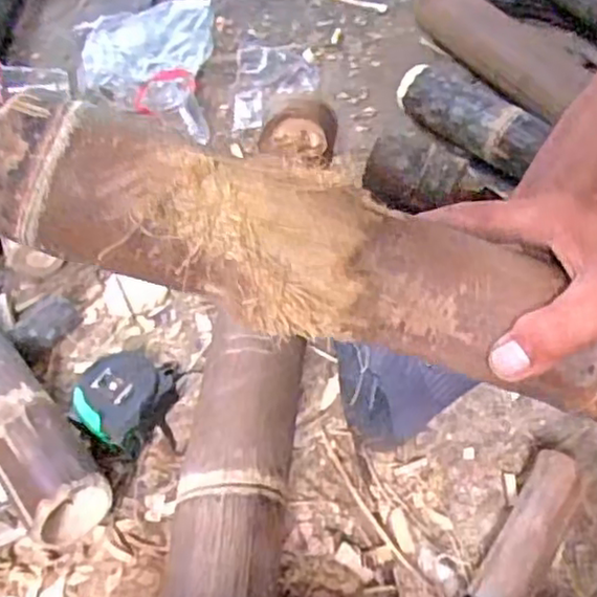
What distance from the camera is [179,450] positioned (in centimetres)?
64.1

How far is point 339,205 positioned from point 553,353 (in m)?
0.113

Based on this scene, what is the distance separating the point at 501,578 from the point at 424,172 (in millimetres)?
396

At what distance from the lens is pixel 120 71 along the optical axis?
88.1 cm

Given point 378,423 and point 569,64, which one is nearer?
point 378,423

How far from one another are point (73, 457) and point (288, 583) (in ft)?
0.614

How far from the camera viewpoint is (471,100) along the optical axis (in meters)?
0.768

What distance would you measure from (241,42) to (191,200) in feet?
2.324

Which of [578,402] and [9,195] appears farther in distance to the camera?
[578,402]

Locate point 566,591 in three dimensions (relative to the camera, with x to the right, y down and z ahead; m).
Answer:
(0.204, 0.222, 0.557)

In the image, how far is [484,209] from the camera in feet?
1.161

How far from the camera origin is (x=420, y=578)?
567mm

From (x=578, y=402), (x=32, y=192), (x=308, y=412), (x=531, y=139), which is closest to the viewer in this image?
(x=32, y=192)

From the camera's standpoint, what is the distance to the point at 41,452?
0.540m

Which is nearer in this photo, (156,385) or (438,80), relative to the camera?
(156,385)

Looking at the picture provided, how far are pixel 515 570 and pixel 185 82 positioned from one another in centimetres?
63.9

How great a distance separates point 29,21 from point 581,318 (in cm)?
89.9

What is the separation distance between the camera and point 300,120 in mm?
739

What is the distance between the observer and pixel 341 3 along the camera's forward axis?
990 millimetres

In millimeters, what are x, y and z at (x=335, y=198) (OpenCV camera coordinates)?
(17, -45, 324)

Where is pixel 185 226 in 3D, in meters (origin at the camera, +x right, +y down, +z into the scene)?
(-0.047, -0.031, 0.306)

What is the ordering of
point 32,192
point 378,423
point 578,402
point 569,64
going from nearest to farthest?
point 32,192
point 578,402
point 378,423
point 569,64

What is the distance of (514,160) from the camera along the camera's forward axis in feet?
2.451
